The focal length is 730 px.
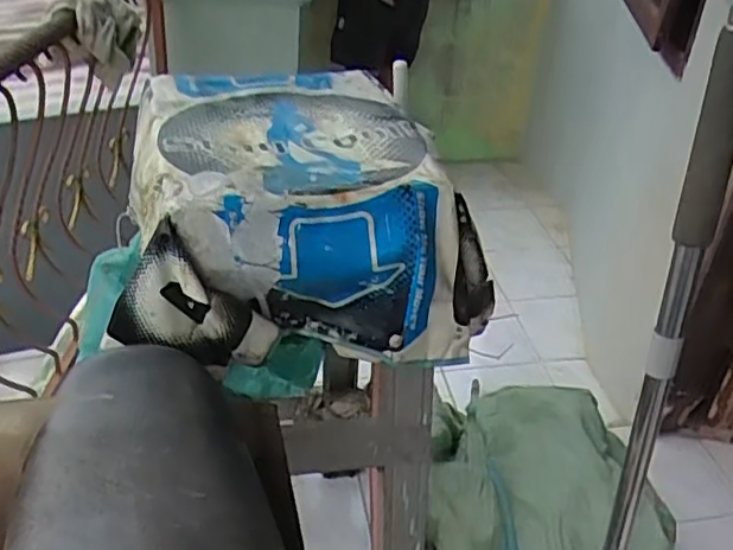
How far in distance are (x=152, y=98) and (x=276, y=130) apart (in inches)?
7.85

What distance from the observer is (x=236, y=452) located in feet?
2.439

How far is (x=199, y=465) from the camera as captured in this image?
0.706 m

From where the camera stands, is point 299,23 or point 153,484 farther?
point 299,23

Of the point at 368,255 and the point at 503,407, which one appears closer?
the point at 368,255

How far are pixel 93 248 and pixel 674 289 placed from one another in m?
1.832

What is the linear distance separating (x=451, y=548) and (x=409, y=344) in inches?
19.03

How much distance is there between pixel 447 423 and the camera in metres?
1.585

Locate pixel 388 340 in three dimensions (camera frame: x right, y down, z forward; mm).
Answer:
(28, 83, 925)

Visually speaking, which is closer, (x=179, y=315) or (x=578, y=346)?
(x=179, y=315)

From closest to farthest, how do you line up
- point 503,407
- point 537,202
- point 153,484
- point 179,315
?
point 153,484 → point 179,315 → point 503,407 → point 537,202

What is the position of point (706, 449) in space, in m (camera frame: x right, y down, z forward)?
(0.849, 0.437, 1.824)

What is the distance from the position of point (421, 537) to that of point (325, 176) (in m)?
0.668

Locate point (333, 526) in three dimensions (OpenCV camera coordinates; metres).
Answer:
(-0.074, 0.568, 1.646)

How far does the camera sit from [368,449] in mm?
1116

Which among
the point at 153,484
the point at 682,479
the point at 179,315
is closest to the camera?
the point at 153,484

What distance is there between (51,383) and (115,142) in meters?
0.849

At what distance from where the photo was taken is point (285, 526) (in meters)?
0.738

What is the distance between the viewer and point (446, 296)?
0.924 meters

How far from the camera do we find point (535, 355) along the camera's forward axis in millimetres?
2171

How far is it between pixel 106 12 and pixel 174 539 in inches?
55.44

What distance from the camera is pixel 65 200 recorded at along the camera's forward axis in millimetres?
1978

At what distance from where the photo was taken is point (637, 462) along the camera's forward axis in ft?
2.188
